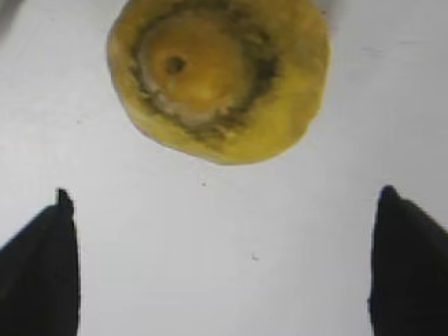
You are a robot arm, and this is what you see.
Q: For a student exercise: find the displacement, in the gripper frame, from the fingertips to the pear at column 219, row 62. (in centimeters)
A: 0.0 centimetres to the left, 0.7 centimetres up, 7.6 centimetres forward
